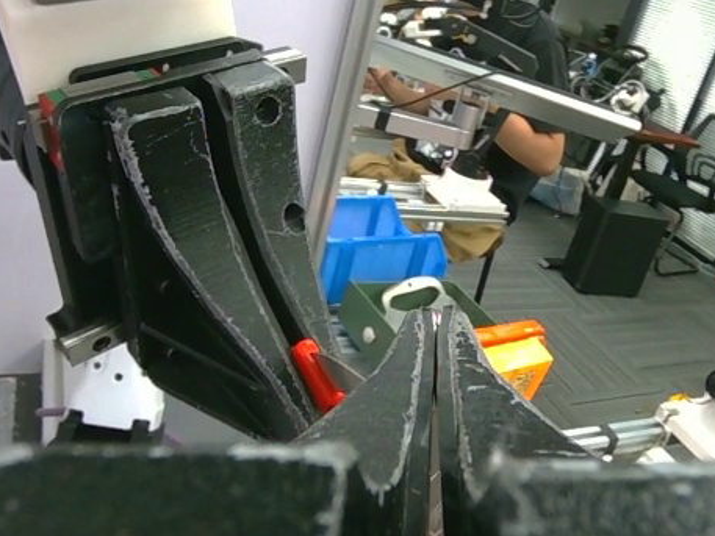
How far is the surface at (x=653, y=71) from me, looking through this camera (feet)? 14.2 ft
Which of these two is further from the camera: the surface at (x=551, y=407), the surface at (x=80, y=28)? The surface at (x=551, y=407)
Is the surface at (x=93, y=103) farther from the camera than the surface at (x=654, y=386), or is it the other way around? The surface at (x=654, y=386)
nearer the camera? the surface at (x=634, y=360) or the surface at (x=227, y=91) The surface at (x=227, y=91)
